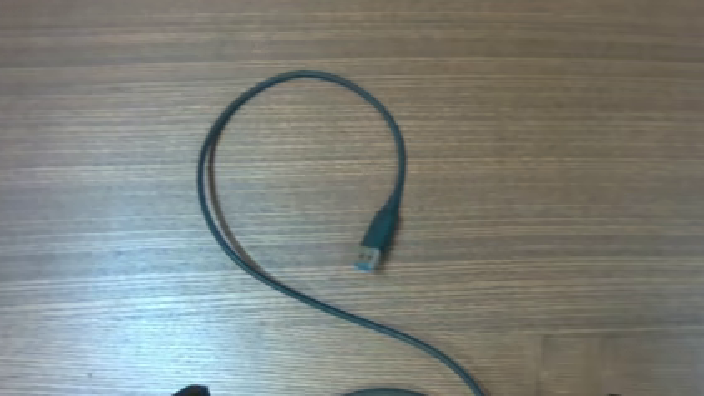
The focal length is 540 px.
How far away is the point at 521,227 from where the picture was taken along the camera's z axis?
32.6 cm

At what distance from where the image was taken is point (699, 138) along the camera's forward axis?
1.094ft

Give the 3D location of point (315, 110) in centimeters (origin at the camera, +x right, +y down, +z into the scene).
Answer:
(-2.3, -5.7, 36.1)

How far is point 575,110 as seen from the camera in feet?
1.137

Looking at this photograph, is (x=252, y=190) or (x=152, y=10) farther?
(x=152, y=10)

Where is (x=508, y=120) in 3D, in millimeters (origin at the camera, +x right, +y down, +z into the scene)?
(103, -51, 348)

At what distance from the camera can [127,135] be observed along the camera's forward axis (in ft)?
1.202

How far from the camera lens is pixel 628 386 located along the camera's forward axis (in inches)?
11.50

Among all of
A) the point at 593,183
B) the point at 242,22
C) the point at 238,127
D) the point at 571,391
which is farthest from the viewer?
the point at 242,22

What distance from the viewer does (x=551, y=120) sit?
1.134ft

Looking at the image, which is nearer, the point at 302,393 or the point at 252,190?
the point at 302,393

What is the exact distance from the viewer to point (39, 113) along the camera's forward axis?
0.376m

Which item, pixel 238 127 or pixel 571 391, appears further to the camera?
pixel 238 127

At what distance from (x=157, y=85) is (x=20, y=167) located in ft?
0.323

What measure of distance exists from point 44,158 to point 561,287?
1.098 ft

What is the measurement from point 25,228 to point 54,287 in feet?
0.140

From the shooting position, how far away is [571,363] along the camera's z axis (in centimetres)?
29.9

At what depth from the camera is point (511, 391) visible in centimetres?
29.7

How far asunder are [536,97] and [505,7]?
7.1 cm

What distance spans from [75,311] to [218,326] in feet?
0.282

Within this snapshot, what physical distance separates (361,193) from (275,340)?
0.336 feet

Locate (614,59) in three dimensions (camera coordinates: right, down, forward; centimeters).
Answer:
(18.0, -9.5, 35.6)

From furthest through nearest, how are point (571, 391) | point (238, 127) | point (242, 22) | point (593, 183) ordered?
point (242, 22) > point (238, 127) > point (593, 183) > point (571, 391)
